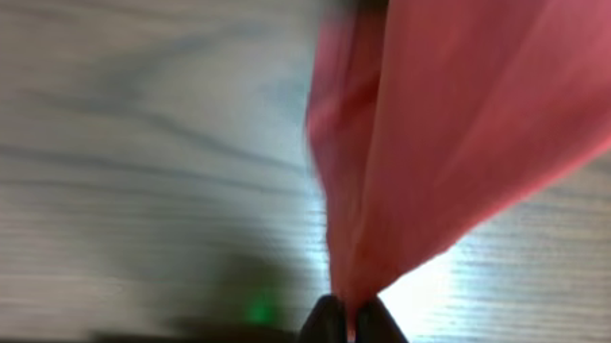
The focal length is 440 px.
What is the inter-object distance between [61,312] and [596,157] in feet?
1.056

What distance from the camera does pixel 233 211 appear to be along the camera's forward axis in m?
0.246

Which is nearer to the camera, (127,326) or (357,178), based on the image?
(357,178)

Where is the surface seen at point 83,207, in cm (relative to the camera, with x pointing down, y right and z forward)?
(2.0, -12.2, 25.6)

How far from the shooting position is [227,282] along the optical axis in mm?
265

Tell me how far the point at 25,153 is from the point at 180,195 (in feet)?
0.274

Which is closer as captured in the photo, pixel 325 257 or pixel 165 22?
pixel 165 22

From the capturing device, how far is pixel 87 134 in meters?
0.238

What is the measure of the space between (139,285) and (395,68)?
0.194m

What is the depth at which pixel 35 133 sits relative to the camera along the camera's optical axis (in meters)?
0.241

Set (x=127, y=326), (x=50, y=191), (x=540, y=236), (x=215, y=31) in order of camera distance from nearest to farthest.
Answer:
(x=215, y=31) < (x=540, y=236) < (x=50, y=191) < (x=127, y=326)

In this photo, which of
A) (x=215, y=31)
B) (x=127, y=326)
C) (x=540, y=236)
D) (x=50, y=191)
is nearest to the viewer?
(x=215, y=31)

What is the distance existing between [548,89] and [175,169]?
0.194 metres

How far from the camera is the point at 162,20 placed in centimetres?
21.1

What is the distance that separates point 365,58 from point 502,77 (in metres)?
0.067

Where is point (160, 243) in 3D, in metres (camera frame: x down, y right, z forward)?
(0.041, -0.081, 0.259)

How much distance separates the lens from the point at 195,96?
22.4 centimetres

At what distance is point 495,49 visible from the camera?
0.649ft

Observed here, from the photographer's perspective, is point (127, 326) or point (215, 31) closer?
point (215, 31)

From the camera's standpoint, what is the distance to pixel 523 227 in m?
0.229

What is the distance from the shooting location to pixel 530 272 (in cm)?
23.9

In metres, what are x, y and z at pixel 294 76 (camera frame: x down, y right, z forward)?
(-0.046, -0.005, 0.213)

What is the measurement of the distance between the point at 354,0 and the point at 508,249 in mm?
157
